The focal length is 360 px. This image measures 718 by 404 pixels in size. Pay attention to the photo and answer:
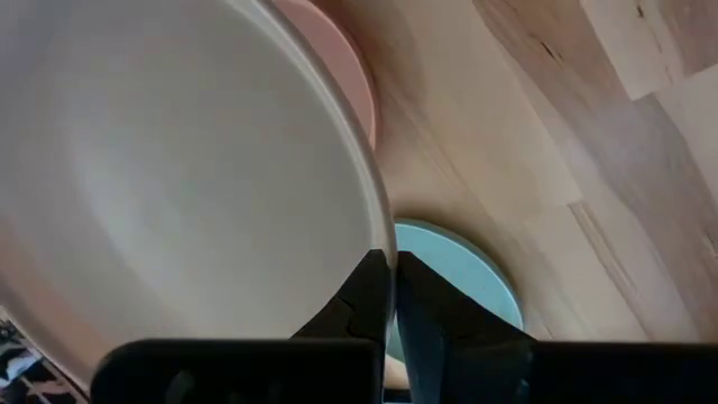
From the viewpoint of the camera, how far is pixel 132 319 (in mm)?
159

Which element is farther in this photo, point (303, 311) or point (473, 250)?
point (473, 250)

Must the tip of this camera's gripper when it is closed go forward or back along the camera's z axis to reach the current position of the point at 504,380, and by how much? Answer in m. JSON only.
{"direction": "back", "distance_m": 0.066}

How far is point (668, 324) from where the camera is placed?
0.822ft

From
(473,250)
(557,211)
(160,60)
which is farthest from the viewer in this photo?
(473,250)

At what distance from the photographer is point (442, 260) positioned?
12.40 inches

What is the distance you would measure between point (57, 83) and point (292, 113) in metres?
0.10

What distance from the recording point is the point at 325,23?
0.855 feet

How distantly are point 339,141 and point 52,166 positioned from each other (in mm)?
125

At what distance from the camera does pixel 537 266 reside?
0.28m

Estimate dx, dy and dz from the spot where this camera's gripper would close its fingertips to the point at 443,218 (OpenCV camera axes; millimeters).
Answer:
(57, -8, 188)

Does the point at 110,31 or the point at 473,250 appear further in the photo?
the point at 473,250

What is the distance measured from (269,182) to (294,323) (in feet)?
0.18

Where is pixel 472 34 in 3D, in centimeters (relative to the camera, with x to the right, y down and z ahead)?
(6.8, -10.4, 22.0)

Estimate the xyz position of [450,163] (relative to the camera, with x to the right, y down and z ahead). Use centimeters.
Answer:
(6.6, -3.1, 27.0)

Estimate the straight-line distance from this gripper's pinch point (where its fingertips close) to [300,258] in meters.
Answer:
0.03

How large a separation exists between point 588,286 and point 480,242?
0.08m

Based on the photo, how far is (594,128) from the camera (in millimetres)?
213

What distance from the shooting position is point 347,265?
11.5 centimetres

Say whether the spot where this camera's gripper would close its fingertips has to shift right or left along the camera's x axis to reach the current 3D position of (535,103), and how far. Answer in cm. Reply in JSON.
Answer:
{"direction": "right", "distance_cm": 9.7}

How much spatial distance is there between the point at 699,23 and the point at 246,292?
23.9 centimetres

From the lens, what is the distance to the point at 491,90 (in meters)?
0.23

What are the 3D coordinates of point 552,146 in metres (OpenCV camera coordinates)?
(0.121, -0.037, 0.229)

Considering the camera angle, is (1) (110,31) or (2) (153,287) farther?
(2) (153,287)

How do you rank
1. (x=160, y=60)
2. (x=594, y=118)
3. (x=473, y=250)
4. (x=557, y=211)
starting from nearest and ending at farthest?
(x=160, y=60)
(x=594, y=118)
(x=557, y=211)
(x=473, y=250)

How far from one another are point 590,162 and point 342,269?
0.19 m

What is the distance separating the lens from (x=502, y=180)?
0.842 ft
